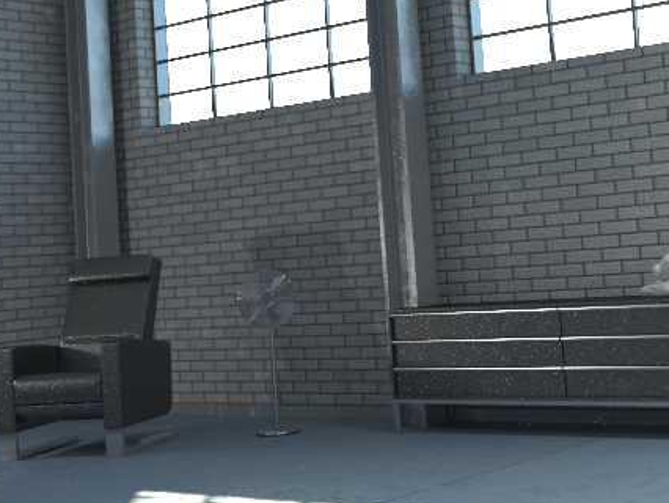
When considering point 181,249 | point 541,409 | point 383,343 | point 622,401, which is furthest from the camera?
point 181,249

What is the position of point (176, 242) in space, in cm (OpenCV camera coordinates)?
(-109, -7, 979)

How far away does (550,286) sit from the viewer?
779cm

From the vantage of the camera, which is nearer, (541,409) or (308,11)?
(541,409)

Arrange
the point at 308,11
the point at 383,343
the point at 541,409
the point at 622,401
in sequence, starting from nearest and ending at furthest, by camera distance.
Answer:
1. the point at 622,401
2. the point at 541,409
3. the point at 383,343
4. the point at 308,11

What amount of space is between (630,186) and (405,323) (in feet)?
4.78

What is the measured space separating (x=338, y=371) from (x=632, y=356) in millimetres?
2452

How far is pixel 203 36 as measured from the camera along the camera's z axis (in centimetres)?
983

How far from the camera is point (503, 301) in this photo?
313 inches

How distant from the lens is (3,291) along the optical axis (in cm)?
967

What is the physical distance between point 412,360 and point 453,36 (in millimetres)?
1921

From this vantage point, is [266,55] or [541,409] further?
[266,55]

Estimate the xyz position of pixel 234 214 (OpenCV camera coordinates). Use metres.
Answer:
(-0.67, -0.25, 9.40)

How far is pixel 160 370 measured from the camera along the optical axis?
8.31 m

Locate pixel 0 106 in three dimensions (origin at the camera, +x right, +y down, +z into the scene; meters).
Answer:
(-2.31, -1.01, 9.71)

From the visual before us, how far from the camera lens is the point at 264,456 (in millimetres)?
7339

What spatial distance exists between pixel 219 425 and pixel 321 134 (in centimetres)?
194

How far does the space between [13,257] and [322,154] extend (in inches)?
94.0

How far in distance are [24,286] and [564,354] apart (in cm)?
426

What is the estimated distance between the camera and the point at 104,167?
996cm

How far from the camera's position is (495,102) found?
7.98 meters

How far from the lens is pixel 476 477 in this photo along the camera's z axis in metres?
6.15

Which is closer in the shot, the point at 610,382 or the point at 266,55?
the point at 610,382
